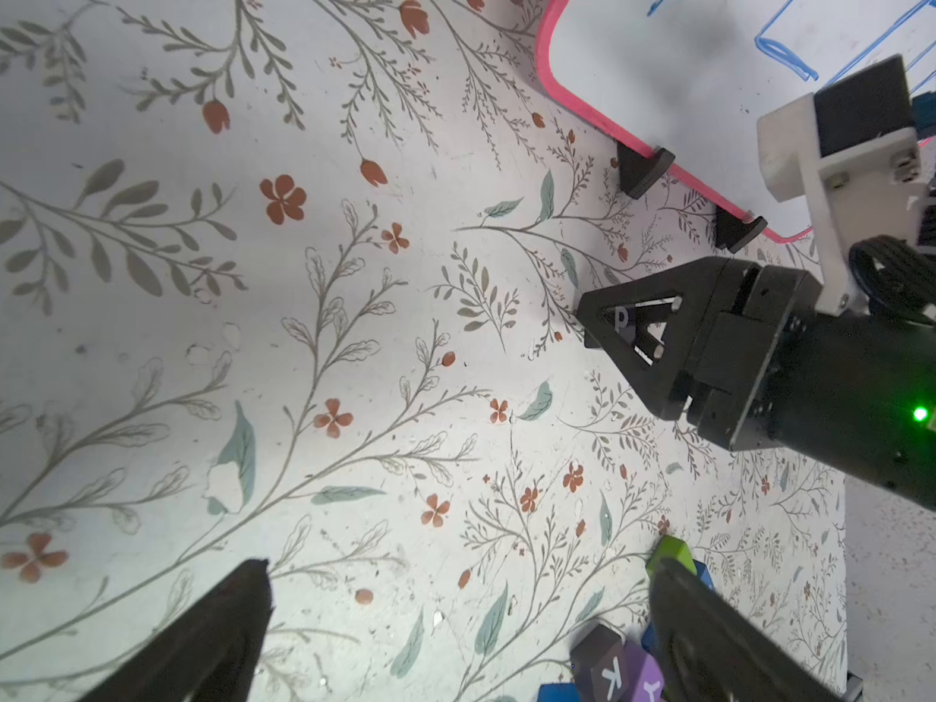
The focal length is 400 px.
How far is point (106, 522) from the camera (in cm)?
11.9
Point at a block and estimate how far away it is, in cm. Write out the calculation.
Location: (598, 655)
Endpoints: (574, 674), (626, 663)
Size in the image = √((626 − 574)² + (674 − 663)²) = 53 px
Actual size ≈ 3.2 cm
Depth = focal length × actual size / size in the image = 400 × 3.2 / 53 = 24.2 cm
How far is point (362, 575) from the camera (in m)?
0.163
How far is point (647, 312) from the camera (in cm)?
21.1
